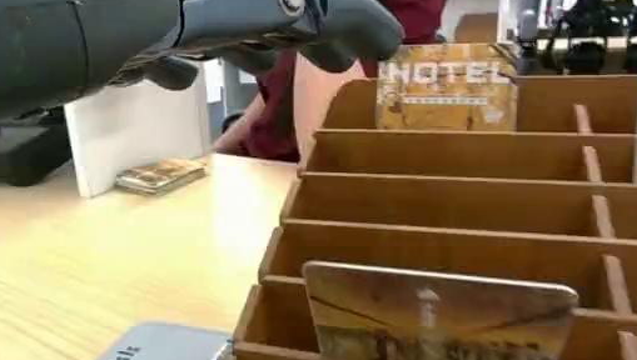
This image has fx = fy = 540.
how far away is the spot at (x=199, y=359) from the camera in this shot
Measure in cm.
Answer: 24.2
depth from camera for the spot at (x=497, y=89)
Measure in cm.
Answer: 23.8
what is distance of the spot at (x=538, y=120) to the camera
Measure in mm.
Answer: 246
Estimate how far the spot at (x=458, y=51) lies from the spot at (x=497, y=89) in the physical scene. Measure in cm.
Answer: 2.3
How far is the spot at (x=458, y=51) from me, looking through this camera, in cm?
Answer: 24.2
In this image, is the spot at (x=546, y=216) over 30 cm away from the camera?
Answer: No
